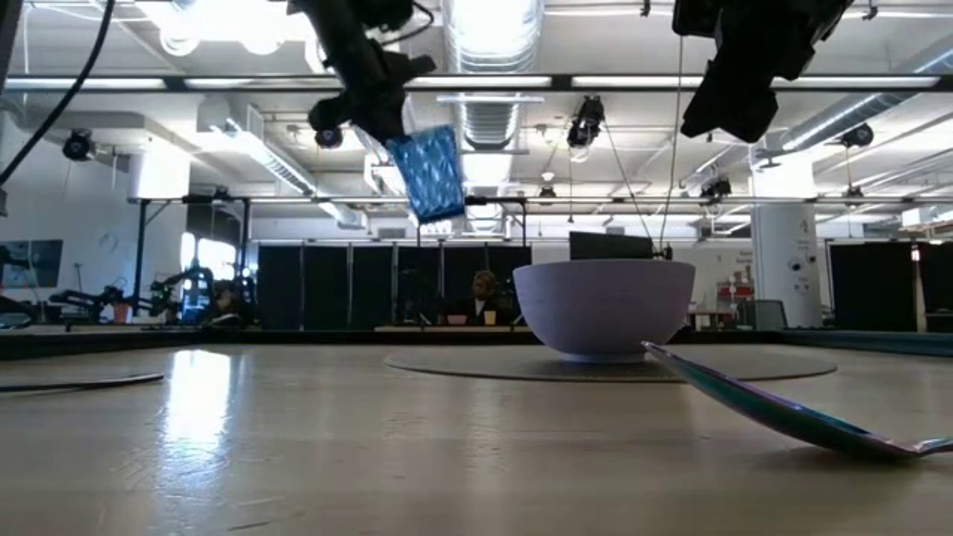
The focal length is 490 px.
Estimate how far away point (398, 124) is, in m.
0.64
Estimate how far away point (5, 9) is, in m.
0.41
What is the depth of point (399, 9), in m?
0.63
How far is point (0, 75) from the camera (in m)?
0.42
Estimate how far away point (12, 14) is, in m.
0.42
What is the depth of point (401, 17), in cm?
64.0
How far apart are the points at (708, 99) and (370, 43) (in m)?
0.42
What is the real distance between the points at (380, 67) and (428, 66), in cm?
7.0
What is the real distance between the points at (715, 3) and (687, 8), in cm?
2.2
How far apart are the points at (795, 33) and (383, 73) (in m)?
0.45
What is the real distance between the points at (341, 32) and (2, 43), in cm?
30.5
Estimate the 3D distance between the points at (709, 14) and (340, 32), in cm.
40.0
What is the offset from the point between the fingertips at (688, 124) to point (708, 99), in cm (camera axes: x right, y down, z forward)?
0.8, -1.4, -1.3
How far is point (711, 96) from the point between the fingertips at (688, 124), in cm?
2.3
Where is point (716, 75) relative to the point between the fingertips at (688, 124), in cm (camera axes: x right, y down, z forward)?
1.4, -3.1, -1.4
